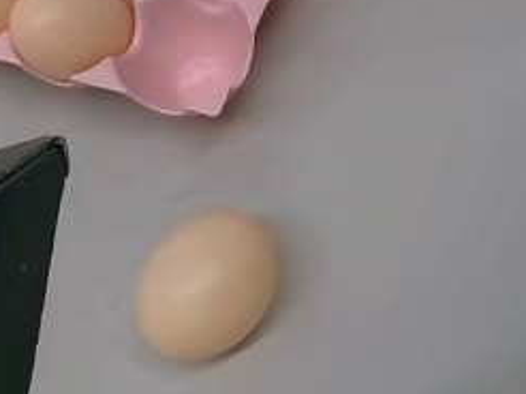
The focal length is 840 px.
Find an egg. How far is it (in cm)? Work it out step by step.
Location: (208, 281)
Opposite edges: (150, 343), (267, 227)
Size in the image = sqrt((267 - 150)^2 + (343 - 227)^2) = 165 px
Real size ≈ 4.9 cm
Distance = focal length * real size / size in the image = 840 * 4.9 / 165 = 24.9 cm
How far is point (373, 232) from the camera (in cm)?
27.0
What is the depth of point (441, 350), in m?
0.245
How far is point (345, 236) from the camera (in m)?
0.271
